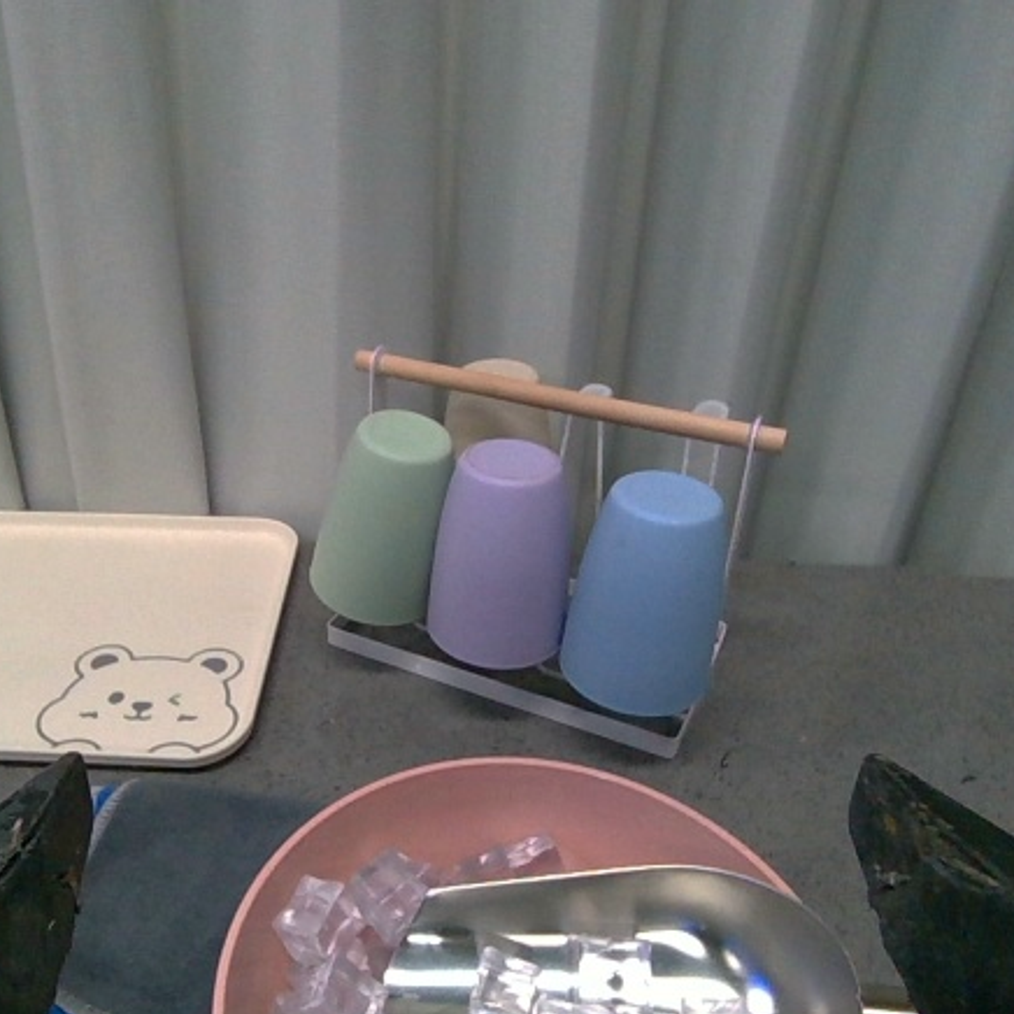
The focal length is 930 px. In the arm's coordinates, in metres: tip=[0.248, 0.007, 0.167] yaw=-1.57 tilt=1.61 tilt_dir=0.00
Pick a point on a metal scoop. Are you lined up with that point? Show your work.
Metal scoop: at (724, 931)
Going straight down, the gripper lands: below the picture
Offset right in the picture ≈ 0.101 m
Offset up in the picture ≈ 0.132 m
Picture right, in the arm's axes = (cos(yaw), sin(yaw)) = (cos(-1.57), sin(-1.57)) = (0.001, -1.000)
Picture up, in the arm's axes = (-sin(yaw), cos(yaw)) = (1.000, 0.001)
Move = offset right × picture right + offset up × picture up = 0.101 × (0.001, -1.000) + 0.132 × (1.000, 0.001) = (0.132, -0.101) m
Target = tip + move = (0.248, 0.007) + (0.132, -0.101) = (0.380, -0.094) m
Distance to move = √(0.132² + (-0.101)²) = 0.166 m
Lined up (within 0.02 m)? 0.166 ≥ 0.02, so no
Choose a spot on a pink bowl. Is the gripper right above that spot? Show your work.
Pink bowl: at (445, 812)
Going straight down, the gripper lands: below the picture
Offset right in the picture ≈ 0.015 m
Offset up in the picture ≈ 0.207 m
Picture right, in the arm's axes = (cos(yaw), sin(yaw)) = (cos(-1.57), sin(-1.57)) = (0.001, -1.000)
Picture up, in the arm's axes = (-sin(yaw), cos(yaw)) = (1.000, 0.001)
Move = offset right × picture right + offset up × picture up = 0.015 × (0.001, -1.000) + 0.207 × (1.000, 0.001) = (0.207, -0.015) m
Target = tip + move = (0.248, 0.007) + (0.207, -0.015) = (0.455, -0.008) m
Distance to move = √(0.207² + (-0.015)²) = 0.208 m
Lined up (within 0.02 m)? 0.208 ≥ 0.02, so no
